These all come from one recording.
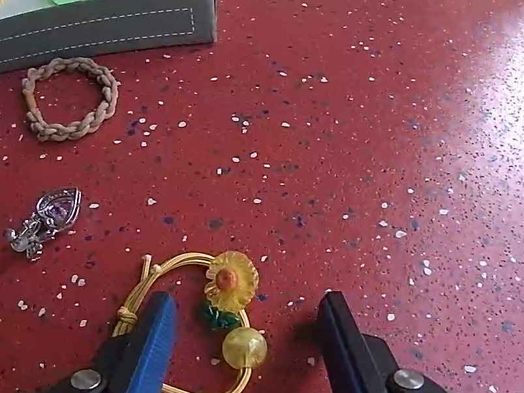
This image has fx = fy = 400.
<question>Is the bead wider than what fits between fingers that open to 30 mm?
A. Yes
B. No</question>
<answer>B. No</answer>
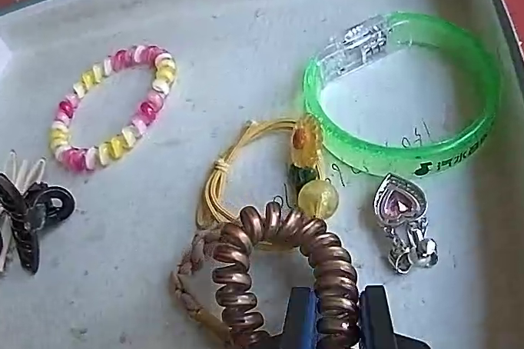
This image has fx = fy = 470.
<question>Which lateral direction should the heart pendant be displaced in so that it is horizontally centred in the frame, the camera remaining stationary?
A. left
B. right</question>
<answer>A. left</answer>
